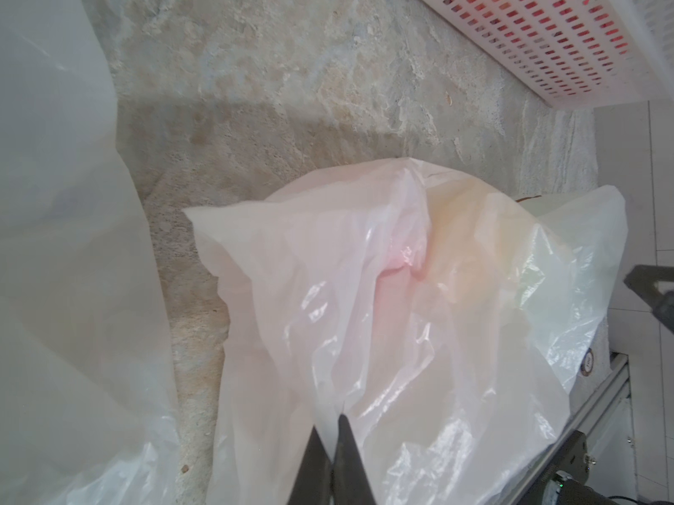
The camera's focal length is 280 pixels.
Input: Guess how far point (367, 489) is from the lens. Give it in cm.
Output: approximately 6.1 centimetres
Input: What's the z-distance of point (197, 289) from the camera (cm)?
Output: approximately 15.2 centimetres
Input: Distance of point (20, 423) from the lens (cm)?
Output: approximately 11.7 centimetres
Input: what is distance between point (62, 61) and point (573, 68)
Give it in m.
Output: approximately 0.378 metres
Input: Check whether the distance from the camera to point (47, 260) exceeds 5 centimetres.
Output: yes
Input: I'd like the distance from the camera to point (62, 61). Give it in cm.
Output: approximately 12.6 centimetres
